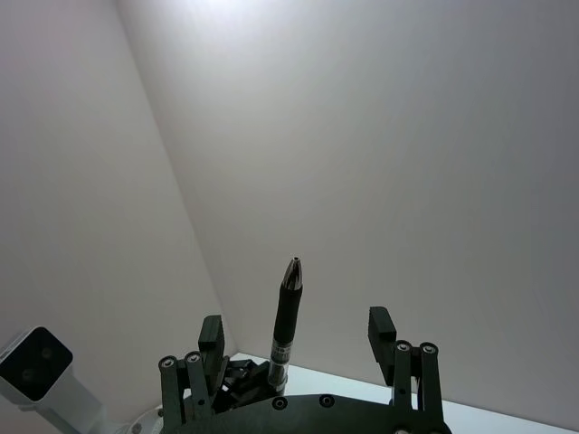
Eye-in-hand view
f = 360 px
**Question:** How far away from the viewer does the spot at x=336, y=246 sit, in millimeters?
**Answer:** 681 mm.

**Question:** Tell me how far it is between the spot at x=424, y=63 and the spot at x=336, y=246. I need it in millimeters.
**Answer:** 346 mm.

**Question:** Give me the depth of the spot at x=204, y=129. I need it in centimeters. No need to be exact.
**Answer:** 83 cm.

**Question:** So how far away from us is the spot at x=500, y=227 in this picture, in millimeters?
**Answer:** 469 mm.

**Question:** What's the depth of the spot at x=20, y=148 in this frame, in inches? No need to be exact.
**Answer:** 27 in.

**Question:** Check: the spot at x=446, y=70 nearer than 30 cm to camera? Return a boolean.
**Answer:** False

